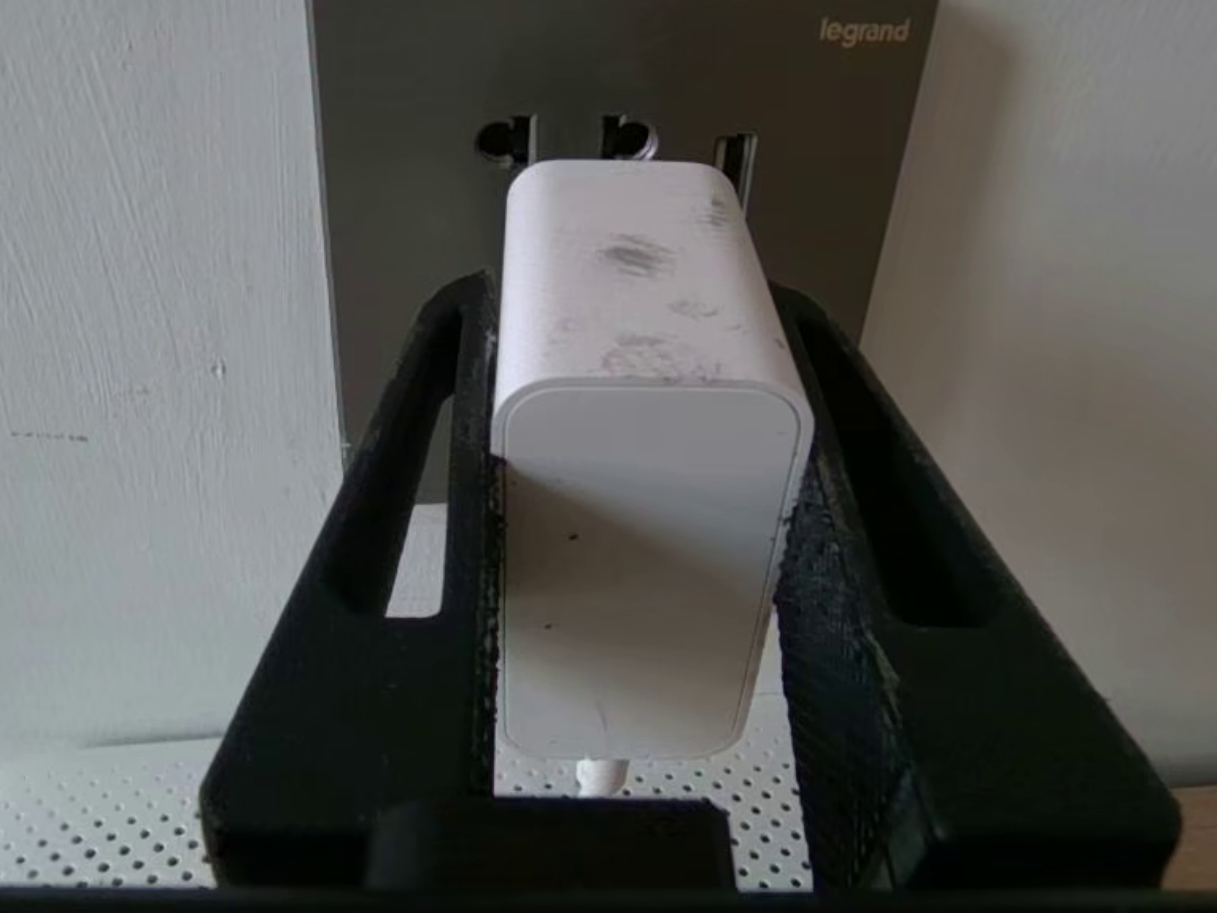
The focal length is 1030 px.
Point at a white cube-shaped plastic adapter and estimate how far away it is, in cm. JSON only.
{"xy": [650, 407], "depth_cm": 9.5}
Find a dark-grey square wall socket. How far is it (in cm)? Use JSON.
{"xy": [494, 73], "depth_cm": 14.3}
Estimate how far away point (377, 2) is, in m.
0.14
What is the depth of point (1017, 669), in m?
0.08
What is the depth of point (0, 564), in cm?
18.9
